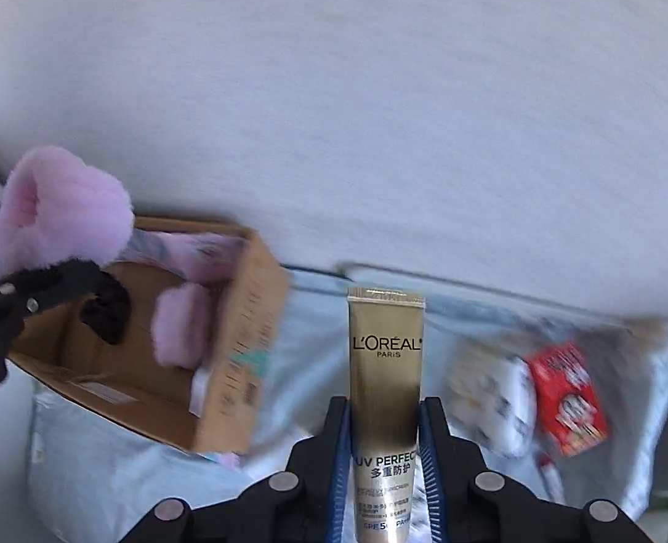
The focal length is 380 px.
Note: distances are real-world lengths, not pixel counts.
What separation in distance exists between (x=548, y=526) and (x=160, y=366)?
0.361m

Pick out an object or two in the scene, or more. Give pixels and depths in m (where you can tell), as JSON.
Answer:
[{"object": "box", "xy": [236, 361]}, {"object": "white spotted pouch", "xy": [497, 398], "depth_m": 0.277}, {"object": "pale floral cloth", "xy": [74, 466], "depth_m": 0.302}, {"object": "red packet", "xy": [567, 398], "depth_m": 0.268}]

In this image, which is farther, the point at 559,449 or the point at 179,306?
the point at 179,306

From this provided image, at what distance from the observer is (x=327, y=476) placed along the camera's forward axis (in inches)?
2.94

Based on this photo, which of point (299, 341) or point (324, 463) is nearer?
point (324, 463)

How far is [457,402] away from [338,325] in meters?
0.122

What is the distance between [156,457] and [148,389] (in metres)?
0.068

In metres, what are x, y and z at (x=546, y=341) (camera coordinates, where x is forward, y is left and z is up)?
(0.296, -0.189, -0.060)

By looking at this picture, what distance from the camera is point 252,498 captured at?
6.5 centimetres

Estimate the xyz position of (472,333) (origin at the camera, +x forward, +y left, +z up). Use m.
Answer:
(0.310, -0.120, -0.053)

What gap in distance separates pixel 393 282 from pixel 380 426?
237 millimetres

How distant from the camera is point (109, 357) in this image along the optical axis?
355 mm

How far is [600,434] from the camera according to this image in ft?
0.812

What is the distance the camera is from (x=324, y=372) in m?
0.313

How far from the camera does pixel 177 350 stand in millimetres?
333

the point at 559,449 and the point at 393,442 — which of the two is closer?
the point at 393,442

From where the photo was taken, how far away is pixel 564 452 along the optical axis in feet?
0.820

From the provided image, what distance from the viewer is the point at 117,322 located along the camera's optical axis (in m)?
0.355
